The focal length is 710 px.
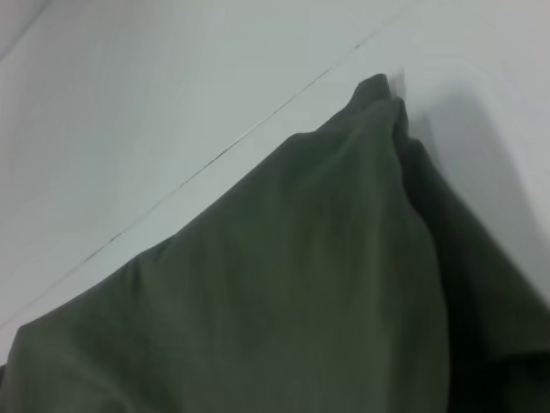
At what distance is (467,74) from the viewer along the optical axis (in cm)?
33.1

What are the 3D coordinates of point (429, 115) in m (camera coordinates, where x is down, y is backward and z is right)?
(-0.042, -0.337, 0.072)

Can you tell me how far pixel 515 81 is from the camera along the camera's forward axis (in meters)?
0.308

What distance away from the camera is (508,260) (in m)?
0.267

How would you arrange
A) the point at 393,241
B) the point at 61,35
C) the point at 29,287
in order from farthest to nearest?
the point at 61,35, the point at 29,287, the point at 393,241

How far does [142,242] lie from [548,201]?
11.40 inches

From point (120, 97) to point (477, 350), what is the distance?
48.9 centimetres

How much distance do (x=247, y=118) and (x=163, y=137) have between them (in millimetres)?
107

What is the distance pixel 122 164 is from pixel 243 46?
0.143 metres

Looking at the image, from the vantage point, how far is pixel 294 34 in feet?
1.549

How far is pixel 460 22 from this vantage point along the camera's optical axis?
353 mm

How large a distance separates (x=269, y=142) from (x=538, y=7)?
0.549ft

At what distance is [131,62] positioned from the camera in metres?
0.686

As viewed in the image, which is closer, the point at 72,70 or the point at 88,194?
the point at 88,194

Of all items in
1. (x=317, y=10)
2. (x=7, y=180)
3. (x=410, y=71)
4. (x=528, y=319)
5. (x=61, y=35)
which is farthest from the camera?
(x=61, y=35)

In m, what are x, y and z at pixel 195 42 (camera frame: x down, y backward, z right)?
(-0.135, -0.589, -0.066)

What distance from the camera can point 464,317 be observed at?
0.259 meters

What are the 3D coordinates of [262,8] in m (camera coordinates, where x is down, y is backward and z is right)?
(-0.145, -0.527, -0.009)

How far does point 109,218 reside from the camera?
0.548 metres

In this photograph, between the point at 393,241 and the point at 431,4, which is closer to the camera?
the point at 393,241

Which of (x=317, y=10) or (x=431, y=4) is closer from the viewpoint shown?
(x=431, y=4)

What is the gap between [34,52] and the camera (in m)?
1.001

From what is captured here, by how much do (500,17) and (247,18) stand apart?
0.244 m
